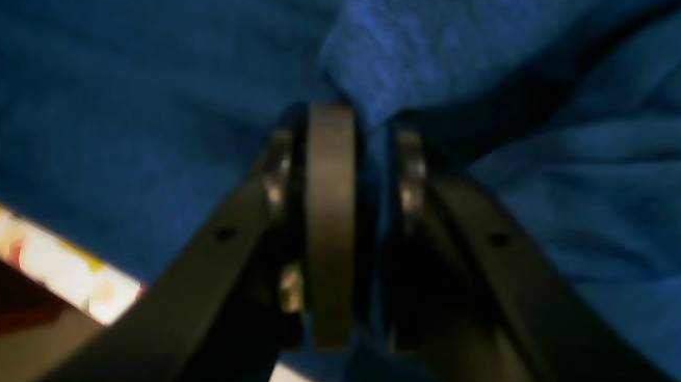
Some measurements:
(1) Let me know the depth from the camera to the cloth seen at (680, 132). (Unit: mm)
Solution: 153mm
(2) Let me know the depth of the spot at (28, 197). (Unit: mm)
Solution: 277mm
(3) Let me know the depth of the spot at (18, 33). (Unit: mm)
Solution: 280mm
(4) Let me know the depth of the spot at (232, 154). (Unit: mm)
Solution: 229mm
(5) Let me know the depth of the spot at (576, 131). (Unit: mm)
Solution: 164mm
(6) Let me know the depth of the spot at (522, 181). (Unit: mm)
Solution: 169mm
